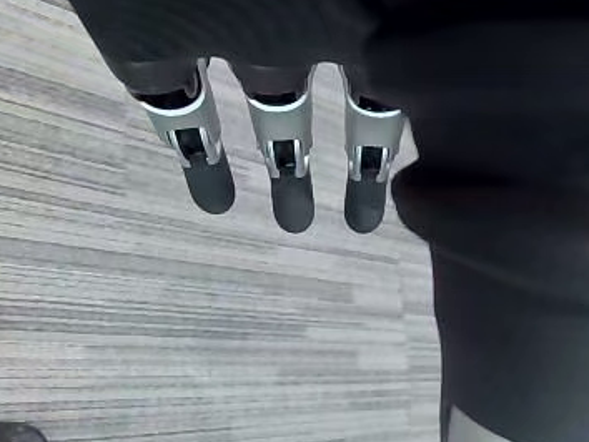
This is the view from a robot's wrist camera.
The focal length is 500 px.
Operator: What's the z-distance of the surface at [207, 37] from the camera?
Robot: 81mm
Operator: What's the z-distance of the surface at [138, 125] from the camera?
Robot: 680mm
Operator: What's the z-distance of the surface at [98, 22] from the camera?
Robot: 87mm
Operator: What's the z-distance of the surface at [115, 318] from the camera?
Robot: 599mm
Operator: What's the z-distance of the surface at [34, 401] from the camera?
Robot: 540mm
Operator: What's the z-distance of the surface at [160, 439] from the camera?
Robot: 584mm
